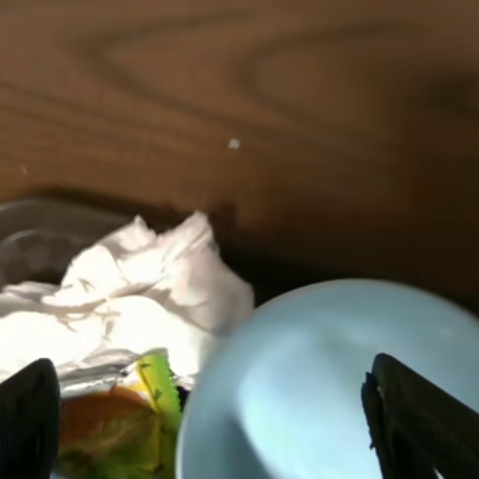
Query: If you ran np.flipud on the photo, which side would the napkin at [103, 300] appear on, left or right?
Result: left
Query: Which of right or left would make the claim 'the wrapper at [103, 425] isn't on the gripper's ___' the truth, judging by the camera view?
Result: right
